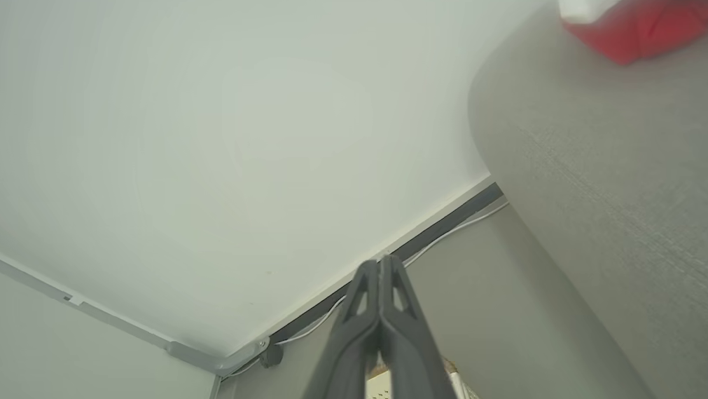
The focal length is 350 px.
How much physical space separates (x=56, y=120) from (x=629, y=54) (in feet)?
2.76

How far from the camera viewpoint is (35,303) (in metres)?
0.78

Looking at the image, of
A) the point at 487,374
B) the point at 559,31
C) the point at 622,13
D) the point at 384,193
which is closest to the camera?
the point at 622,13

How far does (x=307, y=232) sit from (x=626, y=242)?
671mm

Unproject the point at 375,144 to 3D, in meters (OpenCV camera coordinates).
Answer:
(0.043, -0.109, 0.712)

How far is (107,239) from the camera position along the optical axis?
2.596 ft

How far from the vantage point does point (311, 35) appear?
1.990 ft

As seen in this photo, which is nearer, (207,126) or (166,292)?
(207,126)

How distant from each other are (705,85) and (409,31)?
1.562ft

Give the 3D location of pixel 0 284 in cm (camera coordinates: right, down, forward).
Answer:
(-76.0, 18.1, 74.7)

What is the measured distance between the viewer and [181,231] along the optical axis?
2.604 ft

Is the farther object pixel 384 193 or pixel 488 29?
pixel 384 193

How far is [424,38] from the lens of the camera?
0.62 meters

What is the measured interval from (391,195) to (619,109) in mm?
546

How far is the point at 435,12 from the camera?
59.7 cm

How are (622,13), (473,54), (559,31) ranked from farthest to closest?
(473,54) > (559,31) > (622,13)

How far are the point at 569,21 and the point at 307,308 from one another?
85.0 centimetres

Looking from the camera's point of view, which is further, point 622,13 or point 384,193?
point 384,193

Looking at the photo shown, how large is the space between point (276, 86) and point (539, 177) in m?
0.49

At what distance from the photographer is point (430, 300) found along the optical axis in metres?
0.72

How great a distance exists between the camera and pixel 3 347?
678 millimetres

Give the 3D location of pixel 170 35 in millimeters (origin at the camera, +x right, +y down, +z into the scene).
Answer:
(-293, -260, 599)

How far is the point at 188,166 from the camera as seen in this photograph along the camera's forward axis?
716mm
